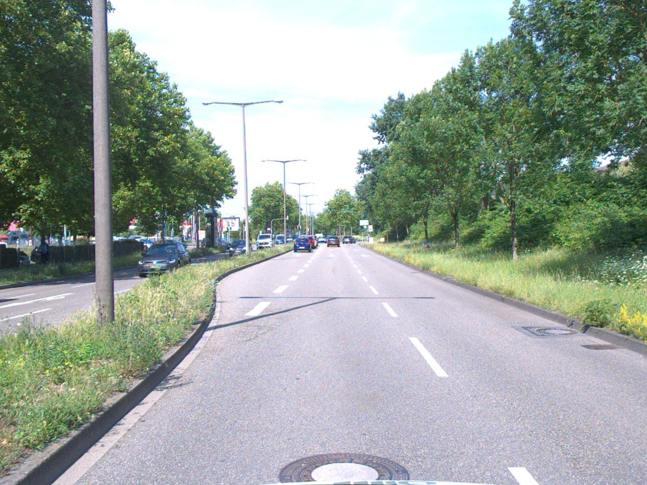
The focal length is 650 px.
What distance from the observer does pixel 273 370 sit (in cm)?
773

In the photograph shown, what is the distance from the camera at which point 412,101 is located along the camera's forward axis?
4538 centimetres

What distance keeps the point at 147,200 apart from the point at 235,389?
57757 millimetres

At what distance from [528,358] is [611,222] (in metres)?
18.2

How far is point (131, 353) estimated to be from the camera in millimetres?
6402

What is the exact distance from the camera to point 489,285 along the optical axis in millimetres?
18868

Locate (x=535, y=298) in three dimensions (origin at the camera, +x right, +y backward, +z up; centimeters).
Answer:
(479, -1455, -121)

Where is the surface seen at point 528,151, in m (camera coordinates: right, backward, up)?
(5.55, -17.48, 2.35)

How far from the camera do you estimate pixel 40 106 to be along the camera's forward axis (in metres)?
29.7

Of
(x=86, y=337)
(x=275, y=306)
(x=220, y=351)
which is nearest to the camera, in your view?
(x=86, y=337)

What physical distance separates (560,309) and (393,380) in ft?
23.0

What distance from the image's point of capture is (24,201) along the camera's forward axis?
141 ft

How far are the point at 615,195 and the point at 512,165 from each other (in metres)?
4.85

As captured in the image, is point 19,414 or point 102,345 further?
point 102,345

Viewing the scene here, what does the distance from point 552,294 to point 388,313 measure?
11.6ft

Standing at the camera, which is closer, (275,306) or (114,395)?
(114,395)

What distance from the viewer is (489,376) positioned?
7333mm

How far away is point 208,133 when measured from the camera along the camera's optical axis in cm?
6997

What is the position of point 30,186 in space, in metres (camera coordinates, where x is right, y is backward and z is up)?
(-18.39, -41.77, 3.32)

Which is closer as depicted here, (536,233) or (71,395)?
(71,395)

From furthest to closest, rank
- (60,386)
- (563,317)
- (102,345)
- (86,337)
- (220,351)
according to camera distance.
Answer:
1. (563,317)
2. (220,351)
3. (86,337)
4. (102,345)
5. (60,386)

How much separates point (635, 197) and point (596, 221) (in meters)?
2.19

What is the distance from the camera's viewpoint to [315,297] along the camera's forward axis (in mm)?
17475
